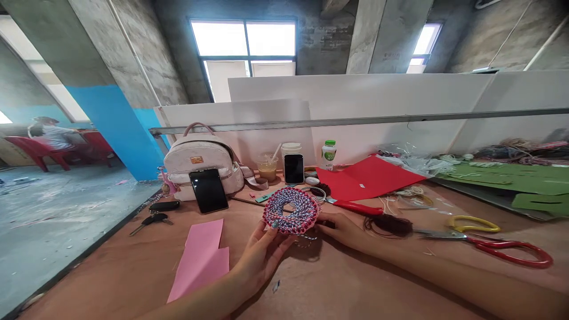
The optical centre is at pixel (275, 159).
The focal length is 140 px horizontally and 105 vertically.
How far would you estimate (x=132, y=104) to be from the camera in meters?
1.530

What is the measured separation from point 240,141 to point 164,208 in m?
0.411

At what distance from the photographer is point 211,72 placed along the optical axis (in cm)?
289.3

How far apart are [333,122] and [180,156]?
0.552 m

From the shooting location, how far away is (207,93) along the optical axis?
321.1 cm

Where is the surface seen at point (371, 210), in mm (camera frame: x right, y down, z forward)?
(264, 185, 387)

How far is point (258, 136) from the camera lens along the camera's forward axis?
62.3cm

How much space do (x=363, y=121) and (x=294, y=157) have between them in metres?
0.384

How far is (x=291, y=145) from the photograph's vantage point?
21.08 inches

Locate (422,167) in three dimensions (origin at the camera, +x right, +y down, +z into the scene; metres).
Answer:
(0.575, 0.040, 0.548)

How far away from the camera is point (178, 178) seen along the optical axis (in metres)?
0.404

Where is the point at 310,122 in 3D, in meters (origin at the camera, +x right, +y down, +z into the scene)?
(0.138, -0.194, 0.552)

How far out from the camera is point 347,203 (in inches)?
16.51

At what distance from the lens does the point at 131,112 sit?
5.114ft

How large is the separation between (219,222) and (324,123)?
22.09 inches

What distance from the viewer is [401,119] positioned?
0.628m

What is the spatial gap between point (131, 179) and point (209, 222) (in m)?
3.239

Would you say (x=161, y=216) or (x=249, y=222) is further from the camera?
(x=161, y=216)

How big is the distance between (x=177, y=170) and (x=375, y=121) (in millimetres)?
809
